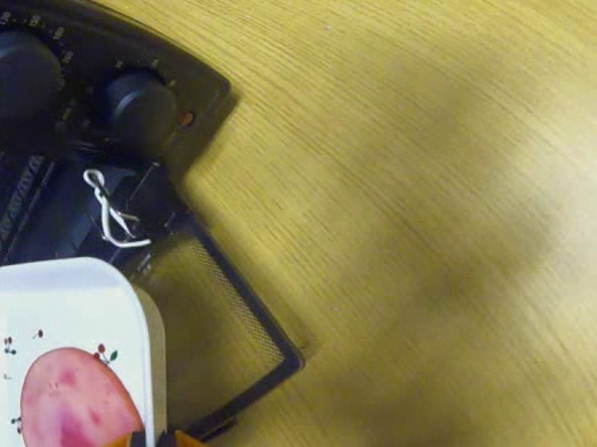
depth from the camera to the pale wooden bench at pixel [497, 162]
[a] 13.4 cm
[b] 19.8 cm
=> [b] 19.8 cm
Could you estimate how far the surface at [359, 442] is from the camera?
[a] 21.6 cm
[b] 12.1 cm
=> [a] 21.6 cm
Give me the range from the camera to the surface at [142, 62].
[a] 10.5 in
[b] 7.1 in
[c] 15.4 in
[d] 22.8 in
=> [b] 7.1 in
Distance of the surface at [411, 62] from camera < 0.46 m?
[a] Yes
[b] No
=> [a] Yes
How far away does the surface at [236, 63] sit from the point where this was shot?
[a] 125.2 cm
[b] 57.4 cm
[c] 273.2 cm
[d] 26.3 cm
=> [d] 26.3 cm
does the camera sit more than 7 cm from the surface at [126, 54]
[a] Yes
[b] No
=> [a] Yes
